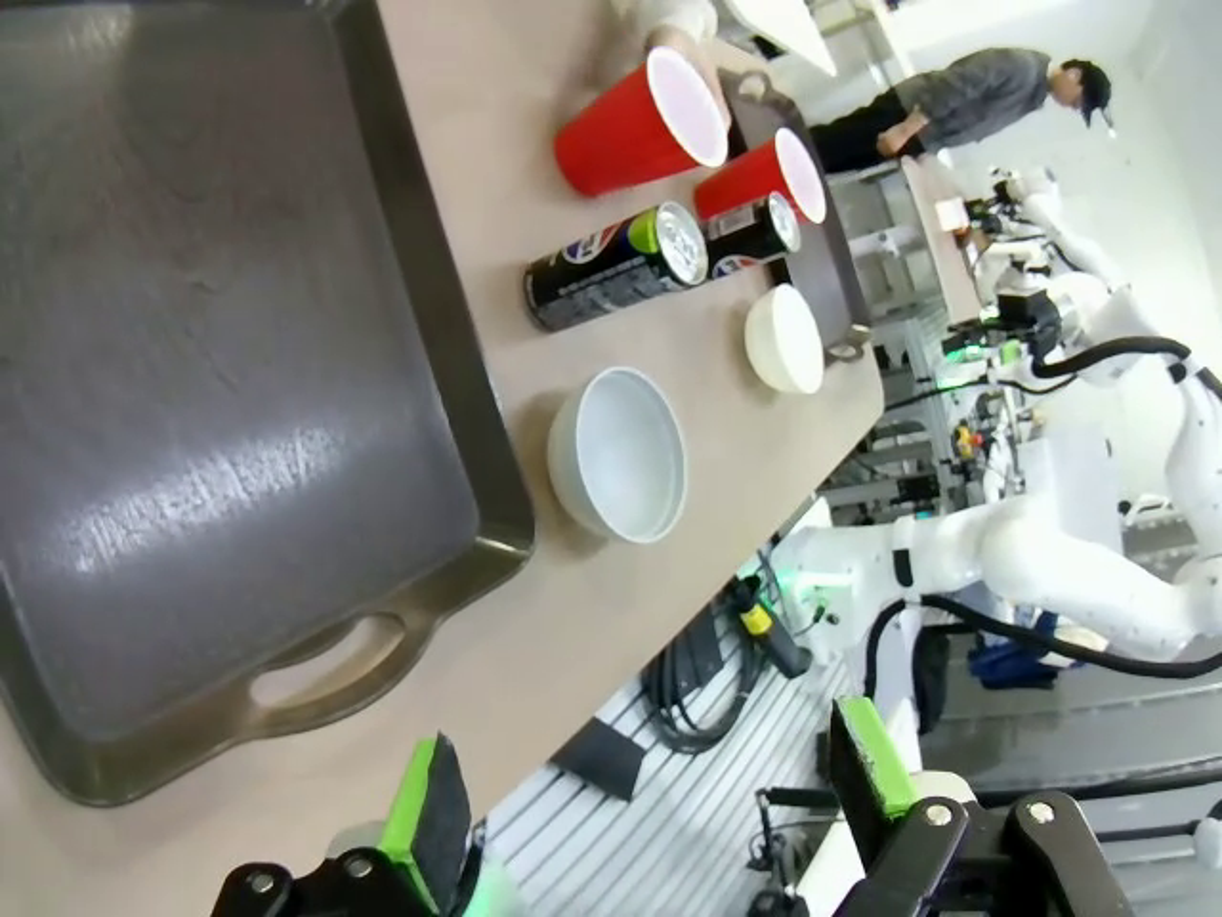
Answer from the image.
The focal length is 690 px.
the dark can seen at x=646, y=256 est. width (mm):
49
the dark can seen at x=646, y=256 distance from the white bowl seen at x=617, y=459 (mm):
144
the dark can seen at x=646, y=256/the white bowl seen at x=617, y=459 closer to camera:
dark can
